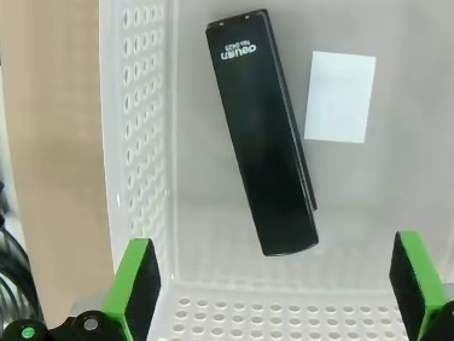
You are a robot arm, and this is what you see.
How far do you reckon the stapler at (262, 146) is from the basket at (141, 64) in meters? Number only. 0.068
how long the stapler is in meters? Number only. 0.116
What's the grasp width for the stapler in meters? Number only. 0.030
